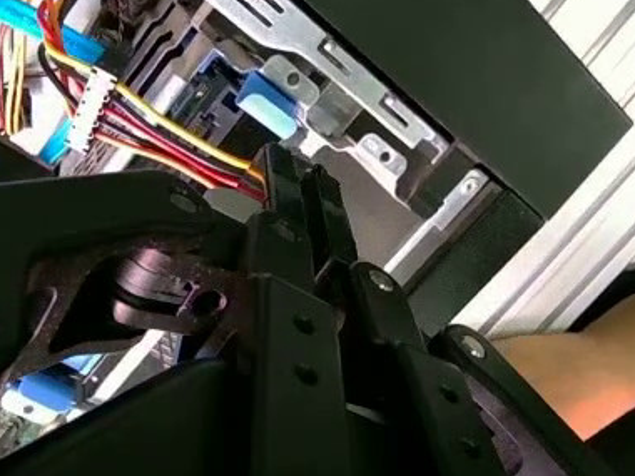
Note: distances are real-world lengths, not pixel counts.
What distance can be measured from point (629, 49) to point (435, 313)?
0.896 ft

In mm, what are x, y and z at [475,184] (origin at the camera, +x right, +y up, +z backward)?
(44, 15, -191)

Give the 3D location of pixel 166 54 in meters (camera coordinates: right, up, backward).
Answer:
(-0.049, 0.059, -0.210)

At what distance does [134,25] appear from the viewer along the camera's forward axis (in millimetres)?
266

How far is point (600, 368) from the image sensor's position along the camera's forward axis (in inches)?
19.01

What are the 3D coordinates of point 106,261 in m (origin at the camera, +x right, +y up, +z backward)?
(-0.035, -0.004, -0.105)

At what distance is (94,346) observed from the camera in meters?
0.112

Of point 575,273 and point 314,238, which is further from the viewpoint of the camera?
point 575,273

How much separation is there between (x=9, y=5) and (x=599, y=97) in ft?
0.527

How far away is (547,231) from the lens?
1.433 ft

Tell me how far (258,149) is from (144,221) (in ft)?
0.278

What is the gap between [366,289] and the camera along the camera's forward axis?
12.4 cm

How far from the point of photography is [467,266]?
19.6cm

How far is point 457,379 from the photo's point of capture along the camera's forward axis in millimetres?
101

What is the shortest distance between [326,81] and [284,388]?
11.8cm

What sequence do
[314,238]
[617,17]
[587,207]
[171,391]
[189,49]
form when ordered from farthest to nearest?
[587,207], [617,17], [189,49], [314,238], [171,391]

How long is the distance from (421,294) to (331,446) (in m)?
0.123

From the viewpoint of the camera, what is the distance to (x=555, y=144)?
0.185m

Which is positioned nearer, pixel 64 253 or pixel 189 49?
pixel 64 253

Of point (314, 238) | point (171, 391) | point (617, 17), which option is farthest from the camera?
point (617, 17)

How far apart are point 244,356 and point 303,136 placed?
0.343 ft

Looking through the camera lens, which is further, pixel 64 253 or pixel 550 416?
pixel 550 416

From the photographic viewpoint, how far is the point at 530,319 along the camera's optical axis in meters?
0.469
